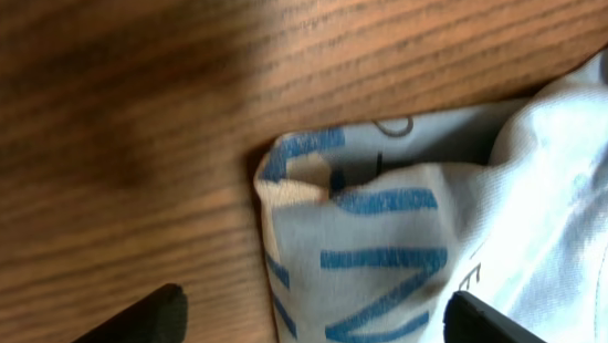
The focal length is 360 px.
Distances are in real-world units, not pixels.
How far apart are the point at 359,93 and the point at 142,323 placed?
0.091 m

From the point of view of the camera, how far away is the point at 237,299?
14.5 cm

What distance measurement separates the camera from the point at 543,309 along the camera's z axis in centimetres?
13.2

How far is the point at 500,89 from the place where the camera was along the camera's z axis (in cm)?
13.2

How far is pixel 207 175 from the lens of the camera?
122mm

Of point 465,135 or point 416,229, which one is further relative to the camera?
point 465,135

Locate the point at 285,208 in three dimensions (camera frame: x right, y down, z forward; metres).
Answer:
(-0.005, 0.010, 0.096)

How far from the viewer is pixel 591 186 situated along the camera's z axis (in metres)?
0.127

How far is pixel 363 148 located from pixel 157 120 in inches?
2.63

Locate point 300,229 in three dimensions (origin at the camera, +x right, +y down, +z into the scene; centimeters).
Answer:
(-0.1, 1.5, 9.6)

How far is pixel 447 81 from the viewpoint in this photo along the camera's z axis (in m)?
0.126

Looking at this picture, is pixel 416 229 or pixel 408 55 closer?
pixel 416 229

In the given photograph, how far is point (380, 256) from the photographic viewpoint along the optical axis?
3.71 inches

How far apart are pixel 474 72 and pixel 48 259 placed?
161mm

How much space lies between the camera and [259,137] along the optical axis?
0.121 metres

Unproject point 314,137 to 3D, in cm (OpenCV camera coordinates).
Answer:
(0.4, -1.1, 12.0)

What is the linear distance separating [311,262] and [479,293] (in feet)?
0.216

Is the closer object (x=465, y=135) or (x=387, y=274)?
(x=387, y=274)

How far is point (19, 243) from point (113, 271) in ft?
0.096

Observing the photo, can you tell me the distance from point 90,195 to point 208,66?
56 millimetres

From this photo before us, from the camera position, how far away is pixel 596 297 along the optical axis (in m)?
0.132
